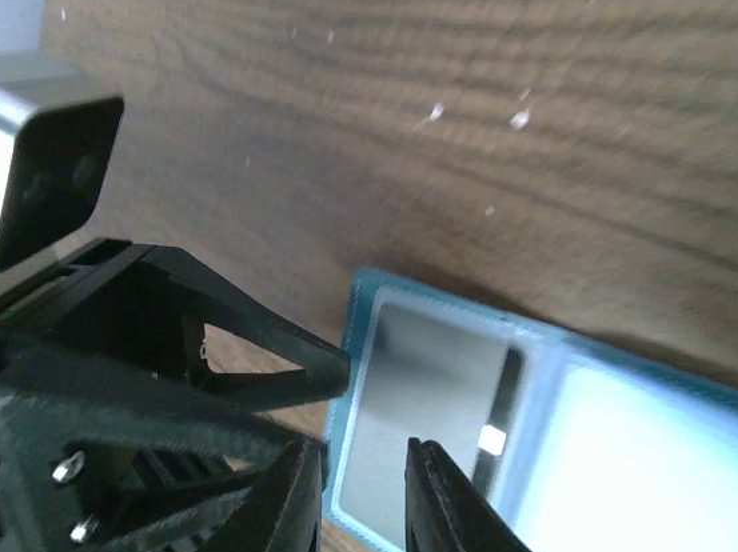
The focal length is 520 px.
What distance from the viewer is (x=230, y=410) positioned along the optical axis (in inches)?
5.17

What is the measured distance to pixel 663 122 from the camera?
14.1cm

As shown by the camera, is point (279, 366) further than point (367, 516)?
Yes

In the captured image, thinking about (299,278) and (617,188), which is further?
(299,278)

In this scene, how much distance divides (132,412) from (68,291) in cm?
5.4

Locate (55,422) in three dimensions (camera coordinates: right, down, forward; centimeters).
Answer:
(-7.1, 3.3, 11.5)

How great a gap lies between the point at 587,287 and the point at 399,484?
0.096 metres

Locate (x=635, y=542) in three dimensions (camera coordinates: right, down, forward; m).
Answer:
(0.066, 0.066, 0.129)

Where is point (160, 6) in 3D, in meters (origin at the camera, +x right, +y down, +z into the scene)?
(-0.128, -0.166, 0.317)

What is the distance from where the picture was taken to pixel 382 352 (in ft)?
0.629

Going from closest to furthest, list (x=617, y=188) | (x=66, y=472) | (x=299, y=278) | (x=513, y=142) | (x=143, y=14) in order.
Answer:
(x=66, y=472) → (x=617, y=188) → (x=513, y=142) → (x=299, y=278) → (x=143, y=14)

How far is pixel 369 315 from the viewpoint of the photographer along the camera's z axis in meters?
0.196

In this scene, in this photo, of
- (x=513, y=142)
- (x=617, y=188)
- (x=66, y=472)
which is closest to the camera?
(x=66, y=472)

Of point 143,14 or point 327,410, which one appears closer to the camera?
point 327,410

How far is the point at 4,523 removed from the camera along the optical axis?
127 mm

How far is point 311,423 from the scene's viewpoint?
0.231 metres

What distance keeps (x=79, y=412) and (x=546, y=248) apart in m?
0.135

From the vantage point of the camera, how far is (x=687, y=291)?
5.43 inches

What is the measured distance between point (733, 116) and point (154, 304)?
17.7 centimetres

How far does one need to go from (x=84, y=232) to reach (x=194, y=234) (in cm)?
15.8

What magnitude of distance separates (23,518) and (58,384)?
0.128 feet

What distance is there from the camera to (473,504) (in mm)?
67

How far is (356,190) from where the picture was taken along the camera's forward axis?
0.698ft
